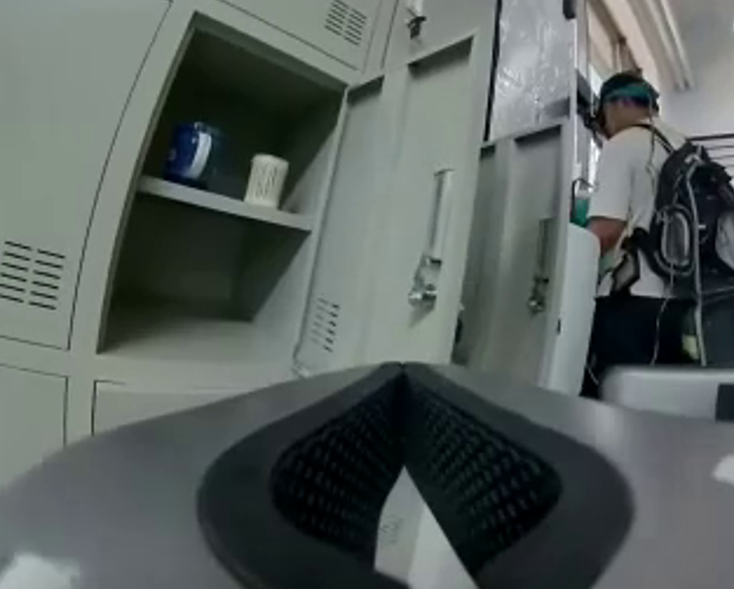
### camera to the spot at x=498, y=327 distance pls
(in inches)
~21.6 inches

### Quick one: depth of the spot at x=542, y=62, in inches?
~31.7 inches

### Estimate how far from the lens the spot at x=369, y=242 is. (in inches)
~16.2 inches

### How far back from the lens is the spot at x=613, y=19, in inches?
~131.8 inches

### Compute the depth of the spot at x=697, y=5 in camera coordinates. (in inches)
~112.6 inches

### How far does the spot at x=481, y=402 lie from the point of view of this shot, in inches?
~3.2 inches

### Depth estimate for the spot at x=714, y=69, please. (in inches)
~141.5 inches

### How much is the distance from the spot at x=498, y=327 to the spot at x=369, y=242, in inches?
~10.7 inches

